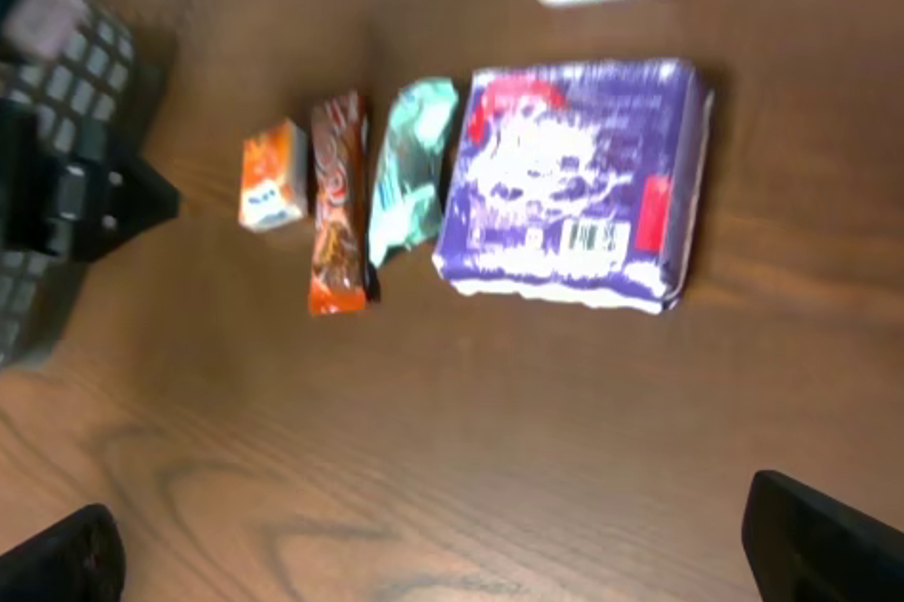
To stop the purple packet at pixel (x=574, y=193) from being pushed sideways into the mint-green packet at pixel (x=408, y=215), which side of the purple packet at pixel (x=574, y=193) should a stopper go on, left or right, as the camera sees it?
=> Left.
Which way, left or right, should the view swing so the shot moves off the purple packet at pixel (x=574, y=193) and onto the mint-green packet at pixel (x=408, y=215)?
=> Left.
